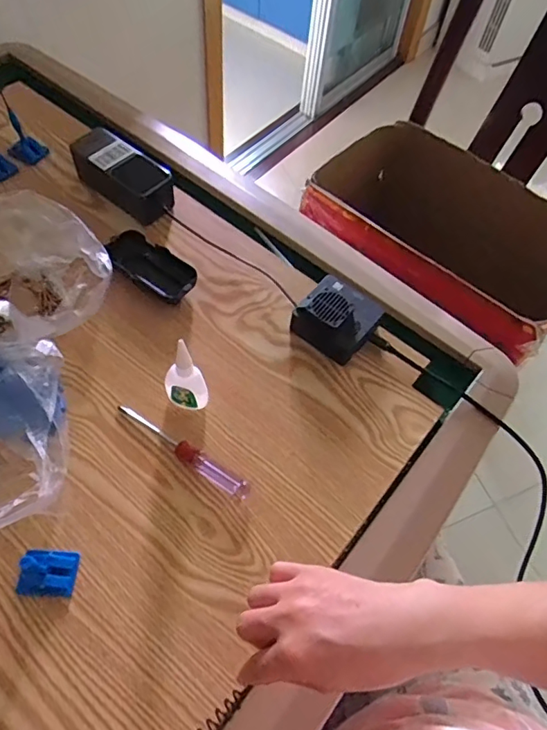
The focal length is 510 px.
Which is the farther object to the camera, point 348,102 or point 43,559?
point 348,102

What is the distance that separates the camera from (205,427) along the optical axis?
1.660 feet

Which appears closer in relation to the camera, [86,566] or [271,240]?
[86,566]

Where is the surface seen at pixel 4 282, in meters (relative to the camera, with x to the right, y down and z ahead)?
(-0.298, -0.092, 0.569)

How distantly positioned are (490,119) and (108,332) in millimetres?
820

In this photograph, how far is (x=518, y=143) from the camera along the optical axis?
92.2cm

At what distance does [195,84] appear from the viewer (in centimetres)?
134.6

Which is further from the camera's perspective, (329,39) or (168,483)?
(329,39)

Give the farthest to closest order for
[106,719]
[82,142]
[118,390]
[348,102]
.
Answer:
[348,102] → [82,142] → [118,390] → [106,719]

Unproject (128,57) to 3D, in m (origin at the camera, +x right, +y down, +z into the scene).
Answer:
(-0.354, -0.751, 1.252)

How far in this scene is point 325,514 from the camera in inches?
18.64

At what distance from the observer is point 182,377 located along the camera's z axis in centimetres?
46.9

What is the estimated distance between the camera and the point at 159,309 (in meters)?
0.576

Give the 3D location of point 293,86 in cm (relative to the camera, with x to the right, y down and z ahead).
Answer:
(9.1, -124.0, 229.1)

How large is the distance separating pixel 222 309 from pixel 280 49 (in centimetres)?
209.3

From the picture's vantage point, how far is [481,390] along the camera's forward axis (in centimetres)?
55.3

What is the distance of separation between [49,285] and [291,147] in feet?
5.754

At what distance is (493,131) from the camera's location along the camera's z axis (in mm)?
950

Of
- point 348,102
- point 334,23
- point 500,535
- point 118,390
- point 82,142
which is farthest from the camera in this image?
point 348,102

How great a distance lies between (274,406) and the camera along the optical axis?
20.66 inches

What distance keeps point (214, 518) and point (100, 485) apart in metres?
0.109

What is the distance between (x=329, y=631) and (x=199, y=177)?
22.82 inches

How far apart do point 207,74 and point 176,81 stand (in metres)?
0.087
